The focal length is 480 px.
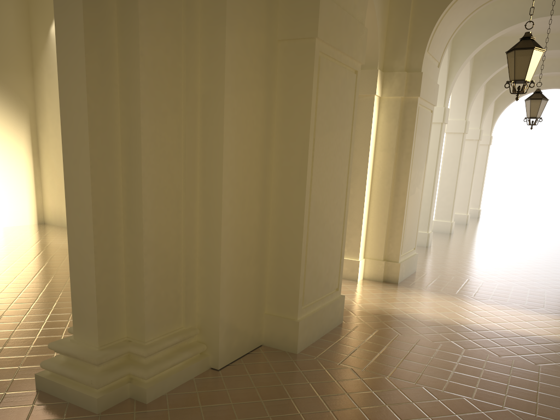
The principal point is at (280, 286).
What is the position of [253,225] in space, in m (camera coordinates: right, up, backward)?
(-0.30, 0.70, -5.46)

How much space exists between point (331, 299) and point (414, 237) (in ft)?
15.0

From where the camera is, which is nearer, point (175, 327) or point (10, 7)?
point (175, 327)

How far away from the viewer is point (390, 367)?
5682mm

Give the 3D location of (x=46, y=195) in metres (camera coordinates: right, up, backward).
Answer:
(-7.14, 2.78, -14.63)

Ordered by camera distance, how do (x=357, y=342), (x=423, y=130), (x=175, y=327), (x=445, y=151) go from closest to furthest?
1. (x=175, y=327)
2. (x=357, y=342)
3. (x=423, y=130)
4. (x=445, y=151)

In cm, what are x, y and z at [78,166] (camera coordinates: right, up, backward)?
(-176, 105, -419)

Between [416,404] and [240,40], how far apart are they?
158 inches

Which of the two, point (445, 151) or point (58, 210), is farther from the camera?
point (445, 151)

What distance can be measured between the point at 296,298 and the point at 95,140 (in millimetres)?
2836

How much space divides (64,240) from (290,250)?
347 inches

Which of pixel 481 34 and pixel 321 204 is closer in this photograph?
pixel 321 204

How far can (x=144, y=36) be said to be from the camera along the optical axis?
4.07 m

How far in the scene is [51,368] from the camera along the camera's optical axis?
4.59m

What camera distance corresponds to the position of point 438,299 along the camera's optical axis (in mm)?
8747

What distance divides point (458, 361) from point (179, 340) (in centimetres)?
344

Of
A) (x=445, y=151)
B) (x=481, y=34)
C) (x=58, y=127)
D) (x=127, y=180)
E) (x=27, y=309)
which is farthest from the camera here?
(x=445, y=151)

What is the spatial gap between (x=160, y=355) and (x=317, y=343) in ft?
7.31

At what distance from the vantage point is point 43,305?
23.7 ft

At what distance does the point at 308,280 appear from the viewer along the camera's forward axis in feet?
19.5

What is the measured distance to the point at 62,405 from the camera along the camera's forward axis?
4439 millimetres

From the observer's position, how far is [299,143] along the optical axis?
540cm

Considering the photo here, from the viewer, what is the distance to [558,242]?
17.0 meters
